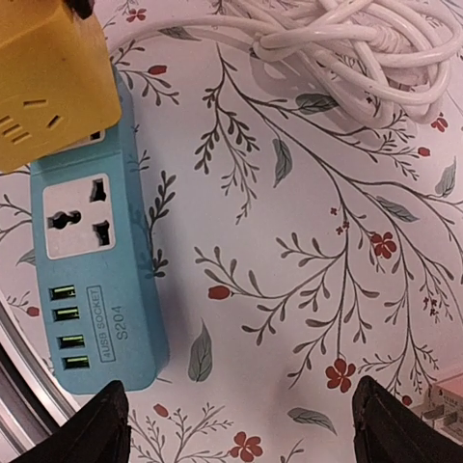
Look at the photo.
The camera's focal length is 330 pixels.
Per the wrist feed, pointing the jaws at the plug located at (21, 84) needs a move up.
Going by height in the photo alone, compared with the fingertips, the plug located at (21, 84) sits higher.
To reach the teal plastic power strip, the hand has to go left.
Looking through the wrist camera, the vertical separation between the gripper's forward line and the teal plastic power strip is 9 mm up.
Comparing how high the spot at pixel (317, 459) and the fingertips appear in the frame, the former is lower.
